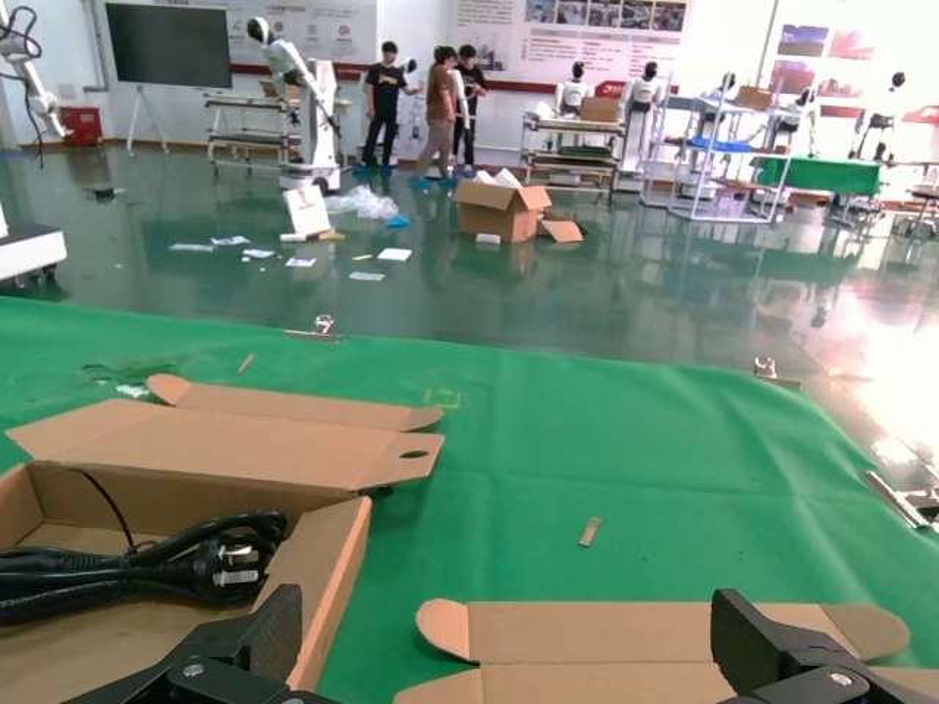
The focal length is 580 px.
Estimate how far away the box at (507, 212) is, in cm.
422.6
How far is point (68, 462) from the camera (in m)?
0.392
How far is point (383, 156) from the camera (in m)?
5.688
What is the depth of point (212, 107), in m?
5.526
